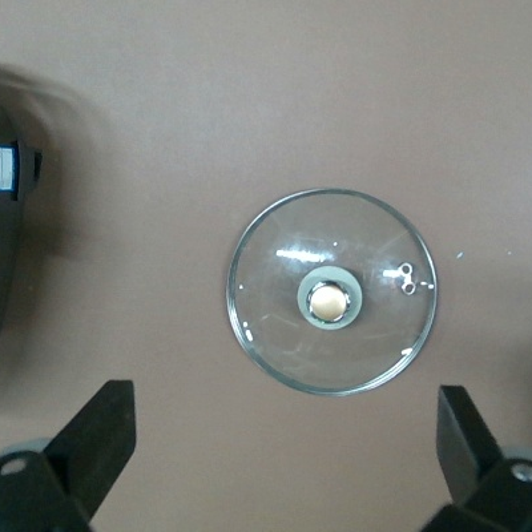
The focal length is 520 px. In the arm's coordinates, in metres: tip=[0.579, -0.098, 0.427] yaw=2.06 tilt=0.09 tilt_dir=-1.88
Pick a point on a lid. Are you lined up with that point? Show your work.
Lid: pixel (331, 286)
Going straight down, the gripper lands at: (335, 263)
Error right in the picture ≈ -0.002 m
Error up in the picture ≈ -0.018 m
Picture right, in the arm's axes = (cos(yaw), sin(yaw)) = (cos(2.06), sin(2.06)) = (-0.470, 0.883)
Picture up, in the arm's axes = (-sin(yaw), cos(yaw)) = (-0.883, -0.470)
Move = error right × picture right + error up × picture up = -0.002 × (-0.470, 0.883) + (-0.018) × (-0.883, -0.470) = (0.017, 0.007) m
Goal = tip + move = (0.579, -0.098) + (0.017, 0.007) = (0.596, -0.091) m
Length of the move = √(0.017² + 0.007²) = 0.018 m
Lined up (within 0.02 m)? 0.018 < 0.02, so yes
